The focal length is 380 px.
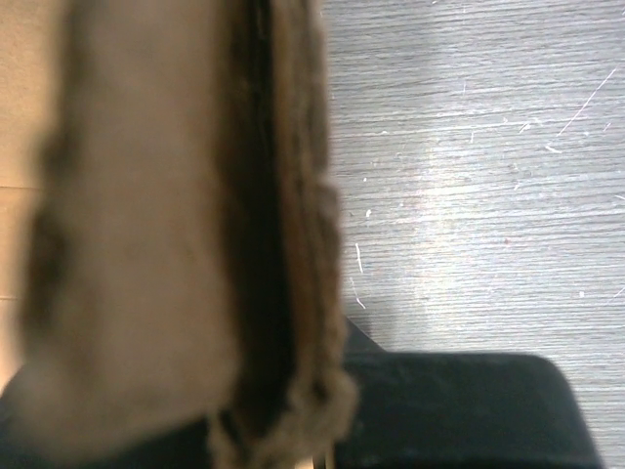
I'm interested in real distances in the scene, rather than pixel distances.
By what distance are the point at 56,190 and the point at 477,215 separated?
0.192 m

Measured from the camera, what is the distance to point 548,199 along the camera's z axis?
0.196 m

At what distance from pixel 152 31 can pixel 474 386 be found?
0.143m

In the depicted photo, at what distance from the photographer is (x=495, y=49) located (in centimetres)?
18.0

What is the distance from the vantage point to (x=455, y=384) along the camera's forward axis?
0.033 meters

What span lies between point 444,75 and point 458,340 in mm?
142

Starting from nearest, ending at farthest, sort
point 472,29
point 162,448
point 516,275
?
point 162,448 < point 472,29 < point 516,275

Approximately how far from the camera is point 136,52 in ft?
0.428

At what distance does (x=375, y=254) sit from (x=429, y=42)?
10.7 centimetres

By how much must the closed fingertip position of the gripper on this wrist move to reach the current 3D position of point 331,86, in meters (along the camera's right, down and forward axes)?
(0.014, -0.092, 0.038)

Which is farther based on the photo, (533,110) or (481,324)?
(481,324)

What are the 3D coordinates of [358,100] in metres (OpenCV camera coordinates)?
(0.025, -0.068, 0.188)

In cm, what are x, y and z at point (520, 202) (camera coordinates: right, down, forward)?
(11.0, -1.9, 19.7)

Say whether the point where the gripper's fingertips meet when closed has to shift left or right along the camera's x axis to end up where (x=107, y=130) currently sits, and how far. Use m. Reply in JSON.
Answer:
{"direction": "left", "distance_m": 0.069}

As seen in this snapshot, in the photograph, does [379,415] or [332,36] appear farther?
[332,36]

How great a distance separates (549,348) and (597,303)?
35 mm

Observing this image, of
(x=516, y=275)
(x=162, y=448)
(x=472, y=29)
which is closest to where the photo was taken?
(x=162, y=448)

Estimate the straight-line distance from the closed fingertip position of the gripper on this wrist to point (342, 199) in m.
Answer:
0.067

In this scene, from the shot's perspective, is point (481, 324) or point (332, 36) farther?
point (481, 324)

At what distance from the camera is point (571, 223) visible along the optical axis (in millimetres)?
198

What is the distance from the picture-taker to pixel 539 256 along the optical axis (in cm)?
20.3

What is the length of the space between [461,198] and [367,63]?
0.083 meters

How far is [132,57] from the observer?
13.1 centimetres

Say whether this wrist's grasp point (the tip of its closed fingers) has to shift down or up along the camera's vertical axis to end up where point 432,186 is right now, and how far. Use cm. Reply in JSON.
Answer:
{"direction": "up", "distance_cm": 4.5}

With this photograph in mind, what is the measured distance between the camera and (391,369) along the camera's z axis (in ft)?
0.111

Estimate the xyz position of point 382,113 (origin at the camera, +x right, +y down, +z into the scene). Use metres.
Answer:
(0.037, -0.062, 0.189)

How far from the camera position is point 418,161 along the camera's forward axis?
19.4cm
